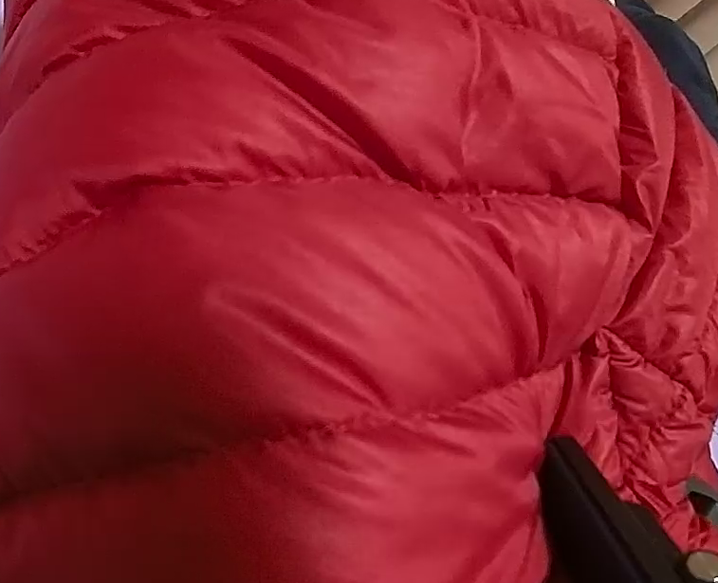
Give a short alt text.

Close-up of shiny red quilted puffer fabric

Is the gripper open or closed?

It can't be determined, because only a dark part at the lower right is in view.

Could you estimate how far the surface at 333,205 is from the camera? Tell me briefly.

The scene depth at the surface at 333,205 is 7.6 cm.

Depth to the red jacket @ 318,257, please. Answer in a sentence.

Measured from the camera, the red jacket @ 318,257 is 7.2 cm away.

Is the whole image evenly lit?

No, the lower left is noticeably darker than the rest.

